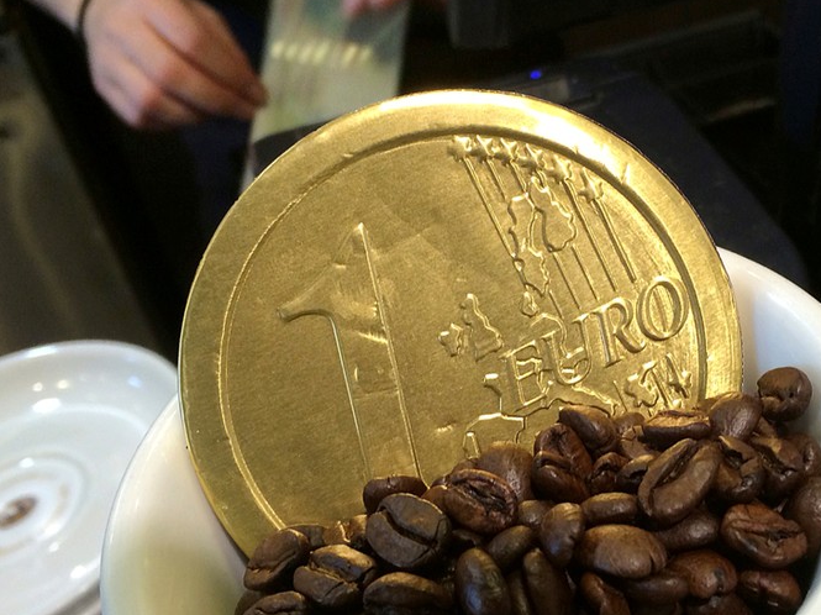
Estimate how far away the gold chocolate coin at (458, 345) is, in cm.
15.5
